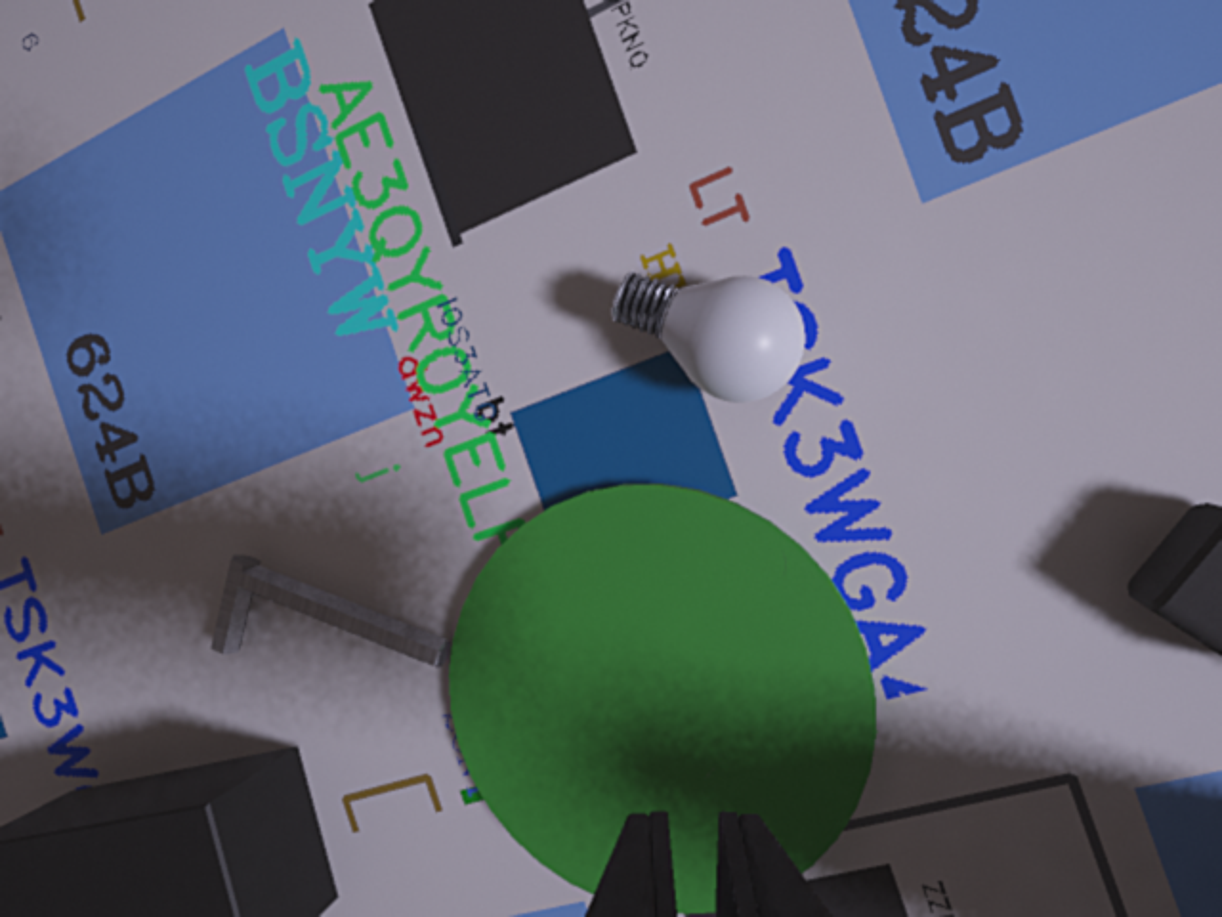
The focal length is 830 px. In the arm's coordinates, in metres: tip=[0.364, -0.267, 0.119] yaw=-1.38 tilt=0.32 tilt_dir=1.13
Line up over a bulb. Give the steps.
Bulb: pixel (720, 331)
Where the gripper would land: (752, 658)
Error right in the picture ~ -0.006 m
Error up in the picture ~ 0.071 m
Picture right, in the arm's axes = (cos(yaw), sin(yaw)) = (cos(-1.38), sin(-1.38)) = (0.190, -0.982)
Picture up, in the arm's axes = (-sin(yaw), cos(yaw)) = (0.982, 0.190)
Move = error right * picture right + error up * picture up = -0.006 * (0.190, -0.982) + 0.071 * (0.982, 0.190) = (0.069, 0.019) m
New position = tip + move = (0.364, -0.267) + (0.069, 0.019) = (0.433, -0.248) m
Length of the move = sqrt(0.069**2 + 0.019**2) = 0.072 m
Lined up already (within 0.02 m)? 0.072 >= 0.02, so no
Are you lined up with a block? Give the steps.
Block: pixel (174, 847)
Where the gripper would land: (752, 658)
Error right in the picture ~ -0.130 m
Error up in the picture ~ -0.048 m
Picture right, in the arm's axes = (cos(yaw), sin(yaw)) = (cos(-1.38), sin(-1.38)) = (0.190, -0.982)
Picture up, in the arm's axes = (-sin(yaw), cos(yaw)) = (0.982, 0.190)
Move = error right * picture right + error up * picture up = -0.130 * (0.190, -0.982) + (-0.048) * (0.982, 0.190) = (-0.072, 0.119) m
New position = tip + move = (0.364, -0.267) + (-0.072, 0.119) = (0.292, -0.148) m
Length of the move = sqrt((-0.072)**2 + 0.119**2) = 0.139 m
Lined up (within 0.02 m)? 0.139 >= 0.02, so no
